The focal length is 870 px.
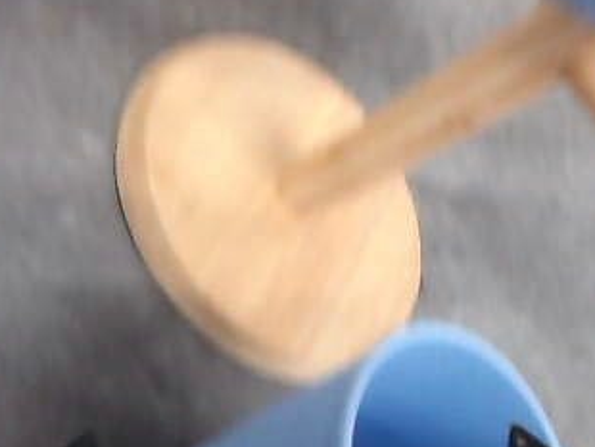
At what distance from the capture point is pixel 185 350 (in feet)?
1.008

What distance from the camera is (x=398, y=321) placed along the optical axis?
370 millimetres

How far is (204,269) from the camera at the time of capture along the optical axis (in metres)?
0.311

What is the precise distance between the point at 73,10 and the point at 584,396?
0.320 m

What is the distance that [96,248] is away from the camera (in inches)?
11.85

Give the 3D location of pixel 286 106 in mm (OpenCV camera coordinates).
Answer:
(-5, -50, 376)

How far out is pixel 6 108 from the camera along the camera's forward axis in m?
0.301

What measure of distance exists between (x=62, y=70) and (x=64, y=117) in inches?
0.80

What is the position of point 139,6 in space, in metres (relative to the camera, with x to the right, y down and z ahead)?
(-0.065, -0.089, 0.361)

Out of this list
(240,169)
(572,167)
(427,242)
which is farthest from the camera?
(572,167)

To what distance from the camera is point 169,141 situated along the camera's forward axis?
1.069 ft

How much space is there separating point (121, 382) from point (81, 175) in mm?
75

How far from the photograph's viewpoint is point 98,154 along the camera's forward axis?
31.8cm

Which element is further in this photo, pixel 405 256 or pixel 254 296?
pixel 405 256

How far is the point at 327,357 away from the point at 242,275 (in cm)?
4.7

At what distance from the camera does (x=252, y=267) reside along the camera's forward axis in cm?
32.6

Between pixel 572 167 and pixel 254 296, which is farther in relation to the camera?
pixel 572 167

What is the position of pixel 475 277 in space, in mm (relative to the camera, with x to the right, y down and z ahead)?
(90, 27, 440)

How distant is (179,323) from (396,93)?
204 mm

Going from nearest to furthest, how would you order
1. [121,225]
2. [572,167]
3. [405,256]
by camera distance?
[121,225], [405,256], [572,167]

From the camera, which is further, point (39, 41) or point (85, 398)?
point (39, 41)

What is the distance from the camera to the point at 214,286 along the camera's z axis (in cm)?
31.1

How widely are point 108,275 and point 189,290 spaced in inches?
1.12
